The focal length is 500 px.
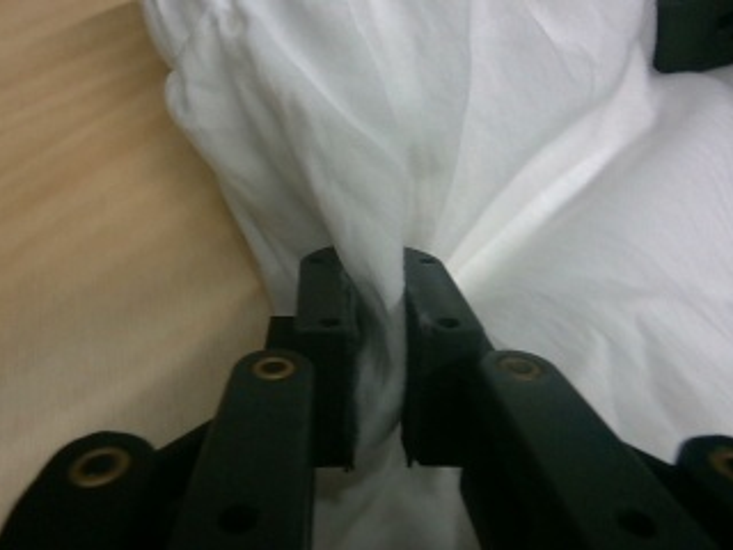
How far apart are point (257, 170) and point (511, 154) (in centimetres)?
6.3

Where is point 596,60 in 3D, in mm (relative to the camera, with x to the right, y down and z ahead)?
(67, -63, 151)

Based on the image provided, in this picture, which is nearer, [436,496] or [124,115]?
[436,496]

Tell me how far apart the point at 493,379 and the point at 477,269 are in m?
0.048

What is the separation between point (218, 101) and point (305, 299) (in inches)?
2.20

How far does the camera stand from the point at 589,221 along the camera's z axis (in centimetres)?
12.7

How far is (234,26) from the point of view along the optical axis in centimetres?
11.5

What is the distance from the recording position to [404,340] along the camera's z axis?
8.6 cm

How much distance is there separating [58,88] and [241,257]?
8.0cm

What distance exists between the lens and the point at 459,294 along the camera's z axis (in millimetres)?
85

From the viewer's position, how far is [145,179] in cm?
12.2

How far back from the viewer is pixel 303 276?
90 mm

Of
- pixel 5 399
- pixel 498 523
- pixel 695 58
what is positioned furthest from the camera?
pixel 695 58

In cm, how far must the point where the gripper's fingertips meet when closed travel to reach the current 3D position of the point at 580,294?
4.7

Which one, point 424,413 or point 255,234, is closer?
point 424,413

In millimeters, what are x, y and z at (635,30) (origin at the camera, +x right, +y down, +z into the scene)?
(85, -78, 165)

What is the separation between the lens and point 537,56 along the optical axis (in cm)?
14.3

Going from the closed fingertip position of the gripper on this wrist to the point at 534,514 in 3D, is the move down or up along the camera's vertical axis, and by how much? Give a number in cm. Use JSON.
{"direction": "down", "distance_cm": 2.4}

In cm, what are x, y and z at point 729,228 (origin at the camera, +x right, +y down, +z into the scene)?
(9.2, -1.2, 13.5)

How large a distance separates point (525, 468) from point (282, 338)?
0.130 ft

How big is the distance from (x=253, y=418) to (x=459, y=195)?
3.01 inches

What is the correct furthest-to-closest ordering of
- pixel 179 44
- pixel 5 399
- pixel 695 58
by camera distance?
pixel 695 58
pixel 179 44
pixel 5 399

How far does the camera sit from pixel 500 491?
0.210ft

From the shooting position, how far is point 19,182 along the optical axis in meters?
0.116

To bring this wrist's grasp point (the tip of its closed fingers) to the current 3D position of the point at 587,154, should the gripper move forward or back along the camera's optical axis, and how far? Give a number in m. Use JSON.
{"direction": "forward", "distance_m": 0.029}

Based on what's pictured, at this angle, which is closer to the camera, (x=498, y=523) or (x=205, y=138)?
(x=498, y=523)

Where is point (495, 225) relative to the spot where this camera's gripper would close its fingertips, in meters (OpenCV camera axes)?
(0.031, -0.014, 0.009)
